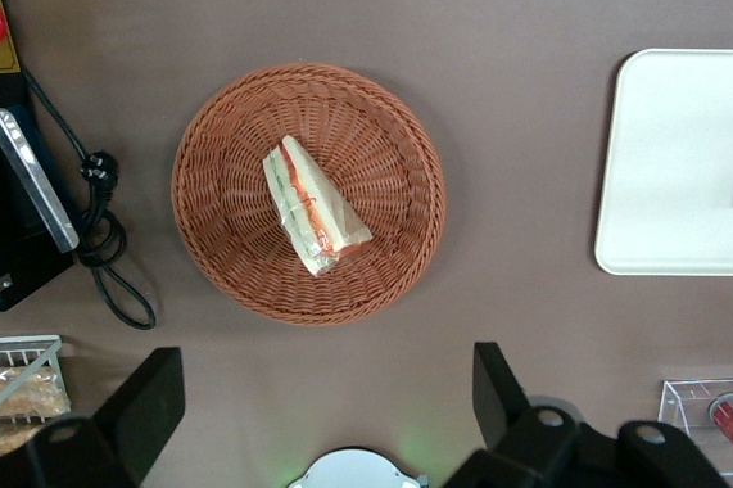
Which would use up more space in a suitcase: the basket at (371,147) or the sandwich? The basket
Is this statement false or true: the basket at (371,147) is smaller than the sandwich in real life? False
